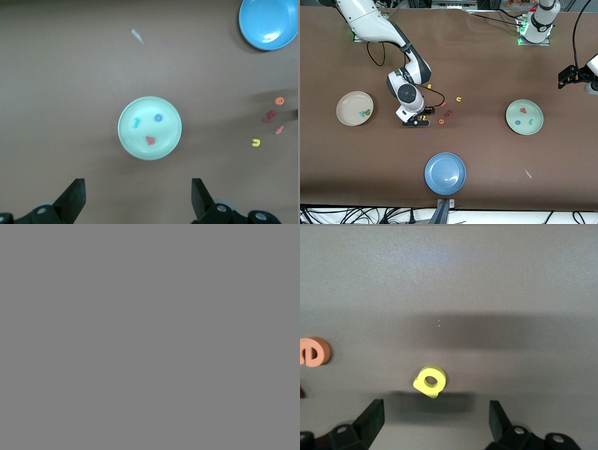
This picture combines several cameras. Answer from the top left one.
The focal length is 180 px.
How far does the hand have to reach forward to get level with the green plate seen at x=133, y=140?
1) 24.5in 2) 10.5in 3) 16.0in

3

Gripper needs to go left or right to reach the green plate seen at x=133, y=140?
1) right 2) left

2

